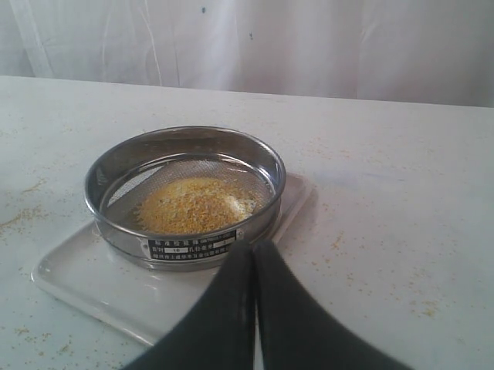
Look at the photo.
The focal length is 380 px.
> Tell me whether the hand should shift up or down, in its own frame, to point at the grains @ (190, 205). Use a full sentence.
For pointing at the grains @ (190, 205), the required vertical shift in the tool frame is down.
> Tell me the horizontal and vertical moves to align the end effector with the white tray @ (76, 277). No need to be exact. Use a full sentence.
Aiming the tool tip at the white tray @ (76, 277) without moving forward requires 16 cm left and 15 cm down.
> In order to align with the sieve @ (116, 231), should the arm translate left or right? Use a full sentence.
In this image, the sieve @ (116, 231) sits on the gripper's left.
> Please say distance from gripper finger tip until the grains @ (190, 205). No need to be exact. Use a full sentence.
Distance from the claw tips to the grains @ (190, 205) is estimated at 32 cm.
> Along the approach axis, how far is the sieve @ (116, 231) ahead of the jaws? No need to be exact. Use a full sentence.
Along where the gripper points, the separation between its tips and the sieve @ (116, 231) is 19 cm.
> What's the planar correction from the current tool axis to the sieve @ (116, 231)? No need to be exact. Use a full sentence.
To line the gripper up with the sieve @ (116, 231) in its own frame, it should move 11 cm left and 9 cm down.
